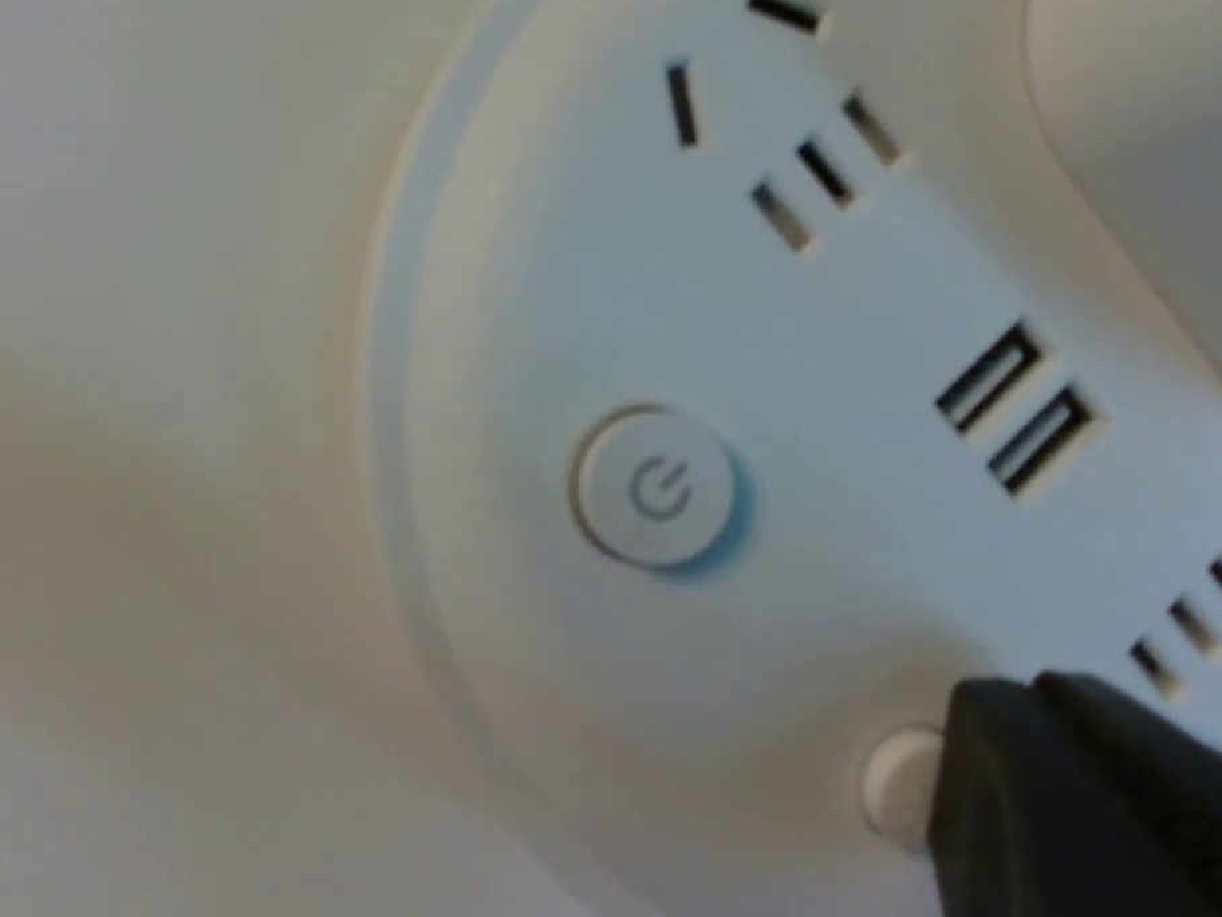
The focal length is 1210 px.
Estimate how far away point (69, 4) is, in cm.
12.9
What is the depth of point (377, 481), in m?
0.114
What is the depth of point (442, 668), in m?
0.114
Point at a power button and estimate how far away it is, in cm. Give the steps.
Pixel: (657, 488)
Endpoints: (582, 453), (727, 525)
Size in the image = √((727 − 582)² + (525 − 453)²) = 162 px
Real size ≈ 1.6 cm
Distance = focal length × real size ÷ size in the image = 1210 × 1.6 ÷ 162 = 12.0 cm
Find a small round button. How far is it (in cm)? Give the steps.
Pixel: (893, 784)
Endpoints: (889, 839), (906, 727)
Size in the image = √((906 − 889)² + (839 − 727)²) = 113 px
Real size ≈ 1.1 cm
Distance = focal length × real size ÷ size in the image = 1210 × 1.1 ÷ 113 = 11.8 cm
